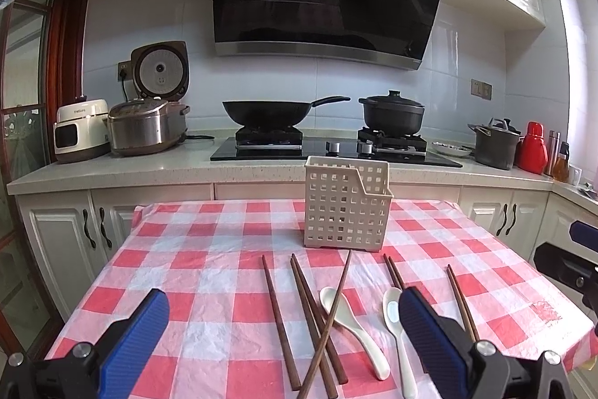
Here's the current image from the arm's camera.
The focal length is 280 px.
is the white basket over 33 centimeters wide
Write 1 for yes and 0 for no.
0
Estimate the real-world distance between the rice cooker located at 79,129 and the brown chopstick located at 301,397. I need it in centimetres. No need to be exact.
105
